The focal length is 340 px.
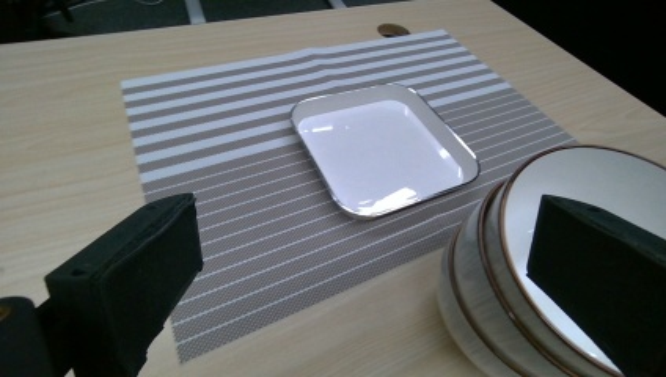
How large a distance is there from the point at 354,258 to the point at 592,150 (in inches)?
6.63

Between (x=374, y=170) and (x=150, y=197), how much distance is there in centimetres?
19.7

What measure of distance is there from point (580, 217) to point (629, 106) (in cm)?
52.9

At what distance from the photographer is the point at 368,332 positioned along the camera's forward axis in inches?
9.27

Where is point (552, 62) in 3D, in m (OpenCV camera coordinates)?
(0.327, -0.189, 0.505)

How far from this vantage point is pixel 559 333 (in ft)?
0.452

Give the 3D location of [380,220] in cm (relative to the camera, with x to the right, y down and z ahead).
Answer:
(4.1, 2.7, 29.3)

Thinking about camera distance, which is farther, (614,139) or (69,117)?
(614,139)

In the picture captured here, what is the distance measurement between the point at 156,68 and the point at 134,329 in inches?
15.58

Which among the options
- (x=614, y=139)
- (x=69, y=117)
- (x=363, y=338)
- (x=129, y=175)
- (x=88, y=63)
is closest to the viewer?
(x=363, y=338)

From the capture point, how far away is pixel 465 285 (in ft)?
0.610

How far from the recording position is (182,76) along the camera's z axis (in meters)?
0.380

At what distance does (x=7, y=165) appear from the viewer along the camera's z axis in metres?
0.282

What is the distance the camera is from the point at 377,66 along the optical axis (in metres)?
0.438

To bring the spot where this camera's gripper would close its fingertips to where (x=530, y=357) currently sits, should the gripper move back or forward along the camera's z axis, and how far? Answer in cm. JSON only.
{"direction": "forward", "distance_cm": 4.4}

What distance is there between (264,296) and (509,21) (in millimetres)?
602

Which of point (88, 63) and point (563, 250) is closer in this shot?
point (563, 250)

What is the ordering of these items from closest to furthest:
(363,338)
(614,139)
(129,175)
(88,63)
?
(363,338) < (129,175) < (88,63) < (614,139)

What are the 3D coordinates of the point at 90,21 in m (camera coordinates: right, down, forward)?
(-1.079, -0.745, 1.502)

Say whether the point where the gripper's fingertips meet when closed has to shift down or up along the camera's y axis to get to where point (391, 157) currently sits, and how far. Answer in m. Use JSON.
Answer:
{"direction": "up", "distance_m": 0.038}

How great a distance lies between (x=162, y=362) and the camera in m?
0.210

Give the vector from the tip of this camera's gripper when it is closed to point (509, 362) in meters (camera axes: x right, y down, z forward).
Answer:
(0.080, 0.080, 0.058)

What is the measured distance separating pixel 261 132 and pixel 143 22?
5.292 ft

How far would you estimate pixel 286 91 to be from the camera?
0.384 meters

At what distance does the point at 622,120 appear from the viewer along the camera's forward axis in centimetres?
43.3

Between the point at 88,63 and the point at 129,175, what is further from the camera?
the point at 88,63

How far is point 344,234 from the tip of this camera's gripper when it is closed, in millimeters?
169
